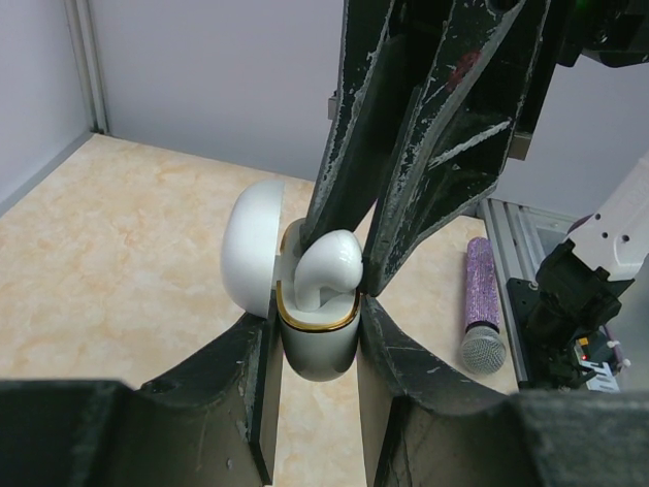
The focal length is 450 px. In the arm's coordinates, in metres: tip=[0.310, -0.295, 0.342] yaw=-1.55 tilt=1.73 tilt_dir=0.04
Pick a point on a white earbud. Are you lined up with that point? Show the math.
White earbud: pixel (330, 263)
Where the gripper would land, going straight down: (317, 305)
Gap right in the image ≈ -0.001 m
Gap up in the image ≈ -0.022 m, after correcting for the viewing angle (in raw pixels, the point is above the landing spot)
Image right, in the arm's axes = (cos(yaw), sin(yaw)) = (cos(-1.55), sin(-1.55)) = (0.021, -1.000)
Image up, in the arm's axes = (-sin(yaw), cos(yaw)) = (1.000, 0.021)
Move = gap right · image right + gap up · image up = -0.001 · (0.021, -1.000) + (-0.022) · (1.000, 0.021) = (-0.022, 0.001) m
Goal = tip + move = (0.310, -0.295) + (-0.022, 0.001) = (0.288, -0.294) m
Distance to move = √((-0.022)² + 0.001²) = 0.022 m
Lined up (within 0.02 m)? 0.022 ≥ 0.02, so no
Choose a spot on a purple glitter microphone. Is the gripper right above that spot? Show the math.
Purple glitter microphone: pixel (482, 350)
Where the gripper would land, going straight down: (317, 305)
Gap right in the image ≈ 0.224 m
Gap up in the image ≈ 0.214 m, after correcting for the viewing angle (in raw pixels, the point is below the landing spot)
Image right, in the arm's axes = (cos(yaw), sin(yaw)) = (cos(-1.55), sin(-1.55)) = (0.021, -1.000)
Image up, in the arm's axes = (-sin(yaw), cos(yaw)) = (1.000, 0.021)
Move = gap right · image right + gap up · image up = 0.224 · (0.021, -1.000) + 0.214 · (1.000, 0.021) = (0.219, -0.220) m
Goal = tip + move = (0.310, -0.295) + (0.219, -0.220) = (0.529, -0.515) m
Distance to move = √(0.219² + (-0.220)²) = 0.310 m
Lined up (within 0.02 m)? 0.310 ≥ 0.02, so no
